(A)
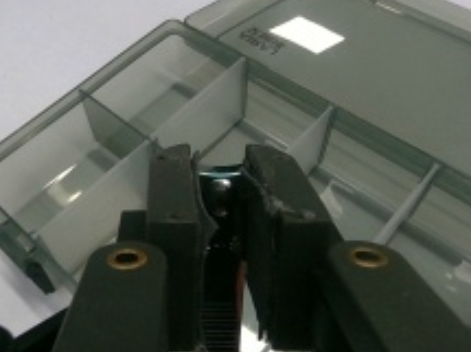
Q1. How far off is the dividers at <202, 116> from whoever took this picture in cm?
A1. 22.5

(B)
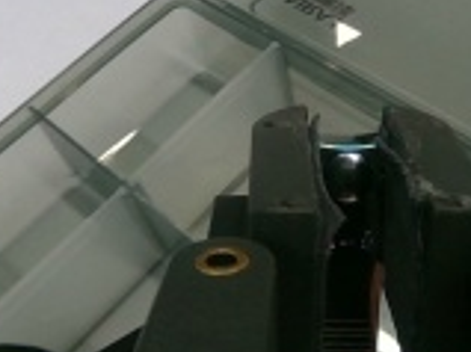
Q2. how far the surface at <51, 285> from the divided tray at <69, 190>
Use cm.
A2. 5.5

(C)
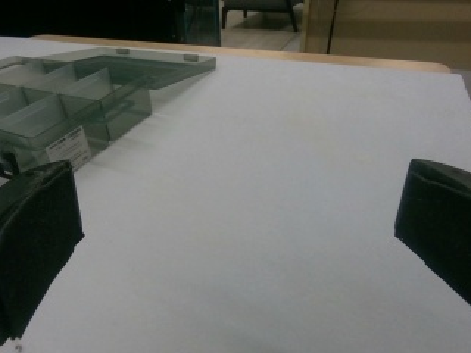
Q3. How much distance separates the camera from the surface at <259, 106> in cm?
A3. 32.4

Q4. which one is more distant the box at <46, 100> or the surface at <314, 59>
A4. surface at <314, 59>

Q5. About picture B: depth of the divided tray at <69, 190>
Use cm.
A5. 22.4

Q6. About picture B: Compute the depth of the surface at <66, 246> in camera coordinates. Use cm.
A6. 17.3

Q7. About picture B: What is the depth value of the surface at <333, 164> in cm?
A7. 10.5

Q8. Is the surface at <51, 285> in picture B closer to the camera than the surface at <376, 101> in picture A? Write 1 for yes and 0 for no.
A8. 1

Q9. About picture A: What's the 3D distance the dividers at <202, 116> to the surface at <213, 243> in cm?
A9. 12.9

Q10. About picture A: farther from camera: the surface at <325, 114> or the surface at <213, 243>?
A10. surface at <325, 114>

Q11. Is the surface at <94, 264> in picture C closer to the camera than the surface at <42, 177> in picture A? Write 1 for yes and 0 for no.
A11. 1

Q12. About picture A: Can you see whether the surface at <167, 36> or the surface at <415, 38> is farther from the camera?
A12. surface at <415, 38>

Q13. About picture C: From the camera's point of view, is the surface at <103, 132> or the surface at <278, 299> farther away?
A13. surface at <103, 132>

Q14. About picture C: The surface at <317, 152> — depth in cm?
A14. 25.8

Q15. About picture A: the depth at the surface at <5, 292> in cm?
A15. 19.9

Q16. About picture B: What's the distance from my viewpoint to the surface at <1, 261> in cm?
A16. 21.6

